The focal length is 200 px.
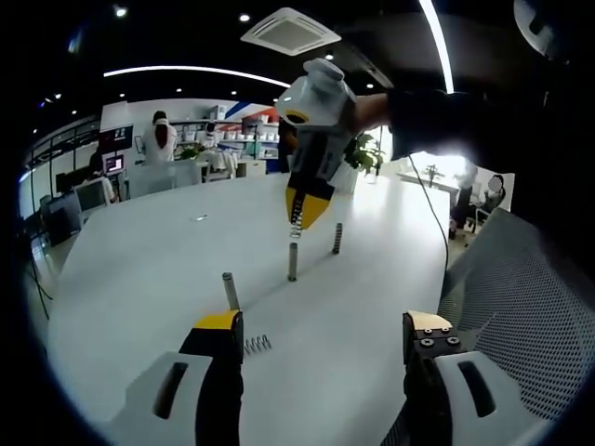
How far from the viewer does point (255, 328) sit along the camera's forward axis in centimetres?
20.0

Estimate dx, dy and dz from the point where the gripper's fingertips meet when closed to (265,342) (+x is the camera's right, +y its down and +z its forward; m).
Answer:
(-0.055, 0.065, 0.067)

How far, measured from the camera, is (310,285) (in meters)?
0.29

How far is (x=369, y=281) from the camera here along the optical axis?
30.7 cm

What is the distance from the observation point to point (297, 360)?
0.17m

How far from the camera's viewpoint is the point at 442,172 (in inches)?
109.72

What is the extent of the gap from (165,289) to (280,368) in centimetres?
20.9

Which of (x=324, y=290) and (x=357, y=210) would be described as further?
(x=357, y=210)

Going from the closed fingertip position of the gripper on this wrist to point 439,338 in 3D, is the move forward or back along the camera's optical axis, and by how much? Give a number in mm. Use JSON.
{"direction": "back", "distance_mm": 49}

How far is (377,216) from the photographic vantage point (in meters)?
0.65

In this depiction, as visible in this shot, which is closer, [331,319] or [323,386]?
[323,386]

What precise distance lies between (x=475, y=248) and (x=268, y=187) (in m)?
0.93

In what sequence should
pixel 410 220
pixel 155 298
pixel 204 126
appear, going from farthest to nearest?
pixel 204 126 > pixel 410 220 > pixel 155 298

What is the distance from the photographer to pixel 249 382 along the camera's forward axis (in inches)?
5.23

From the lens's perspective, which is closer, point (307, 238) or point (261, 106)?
point (307, 238)

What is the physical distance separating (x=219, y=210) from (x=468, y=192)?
3.57 m

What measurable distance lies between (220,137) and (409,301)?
4.17 metres

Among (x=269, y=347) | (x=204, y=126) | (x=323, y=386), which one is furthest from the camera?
(x=204, y=126)

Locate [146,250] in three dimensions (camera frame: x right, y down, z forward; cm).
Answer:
(-36.2, 4.8, 30.9)

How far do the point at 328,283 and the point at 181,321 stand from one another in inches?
8.66

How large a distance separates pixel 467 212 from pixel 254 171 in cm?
360.9

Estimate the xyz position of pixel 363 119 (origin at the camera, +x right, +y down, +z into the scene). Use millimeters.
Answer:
(64, -140, 217)

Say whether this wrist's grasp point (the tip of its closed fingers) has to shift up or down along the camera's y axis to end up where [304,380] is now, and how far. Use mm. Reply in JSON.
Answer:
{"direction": "down", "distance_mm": 85}

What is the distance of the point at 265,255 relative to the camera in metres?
0.36

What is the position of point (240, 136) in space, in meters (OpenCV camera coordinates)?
(-1.485, -1.890, 3.487)

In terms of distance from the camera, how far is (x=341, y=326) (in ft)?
0.70

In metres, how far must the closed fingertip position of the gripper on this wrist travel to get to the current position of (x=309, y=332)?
0.11
